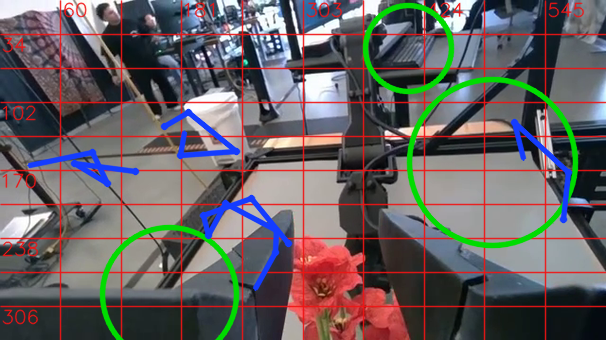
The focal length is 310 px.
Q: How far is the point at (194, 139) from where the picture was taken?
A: 3.71 meters
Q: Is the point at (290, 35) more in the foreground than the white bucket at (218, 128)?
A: Yes
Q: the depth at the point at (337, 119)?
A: 3.21 meters
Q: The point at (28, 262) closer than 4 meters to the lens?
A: Yes
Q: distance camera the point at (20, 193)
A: 3.00 meters
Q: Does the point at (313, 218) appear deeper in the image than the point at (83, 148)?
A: No
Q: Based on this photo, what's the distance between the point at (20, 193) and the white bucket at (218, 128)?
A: 2.16 meters
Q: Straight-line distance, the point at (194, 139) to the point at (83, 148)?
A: 1.84 meters
